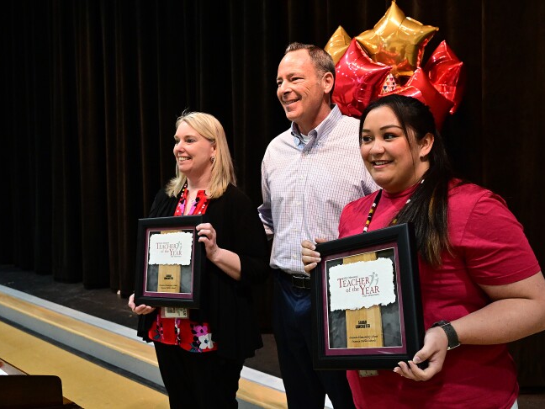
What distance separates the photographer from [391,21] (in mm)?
2182

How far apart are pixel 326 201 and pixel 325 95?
0.32 meters

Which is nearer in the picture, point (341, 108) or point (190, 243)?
point (190, 243)

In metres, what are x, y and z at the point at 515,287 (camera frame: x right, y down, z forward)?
(0.40, 0.14, 0.89)

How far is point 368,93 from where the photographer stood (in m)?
2.18

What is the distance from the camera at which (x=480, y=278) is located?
0.90 meters

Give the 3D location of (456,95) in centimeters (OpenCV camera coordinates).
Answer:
(75, -44, 220)

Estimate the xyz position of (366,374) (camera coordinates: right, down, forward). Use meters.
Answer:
(0.17, 0.30, 0.97)

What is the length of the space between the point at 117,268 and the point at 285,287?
3.18 metres

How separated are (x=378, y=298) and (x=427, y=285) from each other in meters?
0.10

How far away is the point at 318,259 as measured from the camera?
3.40ft

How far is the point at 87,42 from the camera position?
4.58 m

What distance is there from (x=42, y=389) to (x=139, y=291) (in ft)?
2.37

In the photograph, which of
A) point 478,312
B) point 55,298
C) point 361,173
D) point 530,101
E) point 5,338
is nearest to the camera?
point 478,312

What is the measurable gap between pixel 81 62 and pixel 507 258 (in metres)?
4.49

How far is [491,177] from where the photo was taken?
7.47ft

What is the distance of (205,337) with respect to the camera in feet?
5.21

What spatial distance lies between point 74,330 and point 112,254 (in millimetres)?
1208

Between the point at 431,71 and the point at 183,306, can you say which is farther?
the point at 431,71

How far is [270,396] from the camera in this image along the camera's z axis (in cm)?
228

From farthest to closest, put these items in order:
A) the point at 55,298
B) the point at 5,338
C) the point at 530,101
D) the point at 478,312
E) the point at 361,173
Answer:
the point at 55,298 > the point at 5,338 > the point at 530,101 > the point at 361,173 > the point at 478,312

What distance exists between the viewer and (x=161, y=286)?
62.0 inches

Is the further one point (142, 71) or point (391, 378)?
point (142, 71)
